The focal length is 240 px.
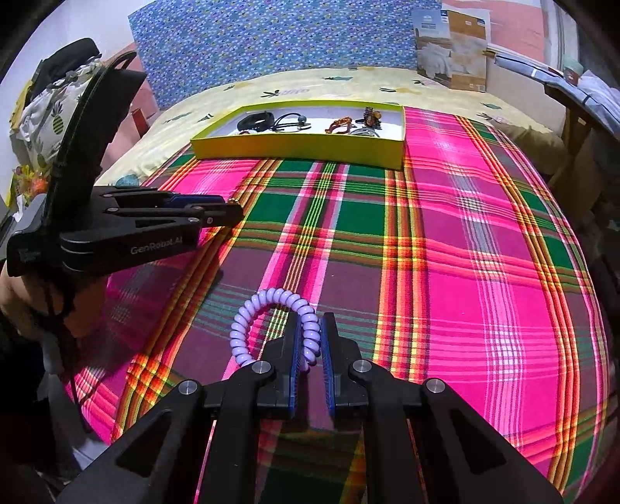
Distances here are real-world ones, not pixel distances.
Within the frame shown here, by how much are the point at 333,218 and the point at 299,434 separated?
152 millimetres

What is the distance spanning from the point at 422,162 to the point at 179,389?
0.28m

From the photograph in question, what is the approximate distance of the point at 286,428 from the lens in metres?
0.10

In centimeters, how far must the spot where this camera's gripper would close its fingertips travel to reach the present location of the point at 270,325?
2.4

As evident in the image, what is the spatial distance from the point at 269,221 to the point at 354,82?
106.5 centimetres

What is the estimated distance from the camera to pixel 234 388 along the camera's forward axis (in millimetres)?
66

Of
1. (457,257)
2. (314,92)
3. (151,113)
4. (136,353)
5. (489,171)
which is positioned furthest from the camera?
(151,113)

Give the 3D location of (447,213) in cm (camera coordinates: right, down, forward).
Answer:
(11.9, -4.0, 17.7)

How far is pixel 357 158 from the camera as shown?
22.9 centimetres

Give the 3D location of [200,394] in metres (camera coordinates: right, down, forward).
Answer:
(-0.035, 0.043, 0.062)

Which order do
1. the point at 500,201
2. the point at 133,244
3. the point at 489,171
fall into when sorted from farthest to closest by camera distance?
the point at 489,171, the point at 500,201, the point at 133,244

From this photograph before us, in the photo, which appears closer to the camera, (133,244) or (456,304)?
(133,244)

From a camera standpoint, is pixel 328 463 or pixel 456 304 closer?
pixel 328 463

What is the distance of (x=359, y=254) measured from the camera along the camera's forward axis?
0.16 m

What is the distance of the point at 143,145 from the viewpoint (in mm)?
646

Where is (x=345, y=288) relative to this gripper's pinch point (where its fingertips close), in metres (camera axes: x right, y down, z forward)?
(0.022, -0.019, 0.017)

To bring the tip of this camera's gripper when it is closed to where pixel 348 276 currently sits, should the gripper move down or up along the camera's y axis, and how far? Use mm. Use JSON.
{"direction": "up", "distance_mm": 26}

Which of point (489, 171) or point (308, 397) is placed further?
point (489, 171)

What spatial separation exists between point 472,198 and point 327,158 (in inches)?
6.19

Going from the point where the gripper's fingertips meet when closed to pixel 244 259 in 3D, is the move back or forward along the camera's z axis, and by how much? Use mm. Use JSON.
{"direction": "forward", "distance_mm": 41}

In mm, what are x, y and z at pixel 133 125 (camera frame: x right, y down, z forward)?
(-932, -716, 860)

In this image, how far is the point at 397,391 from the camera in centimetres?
6.4

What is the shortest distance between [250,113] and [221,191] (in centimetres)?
24.1

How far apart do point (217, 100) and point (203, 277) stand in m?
1.11

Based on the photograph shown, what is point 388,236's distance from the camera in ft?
0.55

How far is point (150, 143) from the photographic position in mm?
632

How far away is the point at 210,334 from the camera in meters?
0.13
